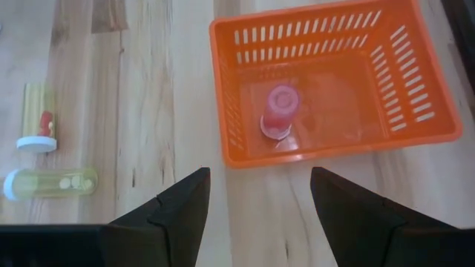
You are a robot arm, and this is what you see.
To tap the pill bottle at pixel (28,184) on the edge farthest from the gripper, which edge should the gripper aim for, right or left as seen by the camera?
left
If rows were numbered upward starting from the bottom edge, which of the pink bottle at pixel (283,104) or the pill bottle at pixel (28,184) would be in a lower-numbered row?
the pill bottle
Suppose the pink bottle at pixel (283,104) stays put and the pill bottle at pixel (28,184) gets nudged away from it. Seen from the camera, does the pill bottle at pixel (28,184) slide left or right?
left
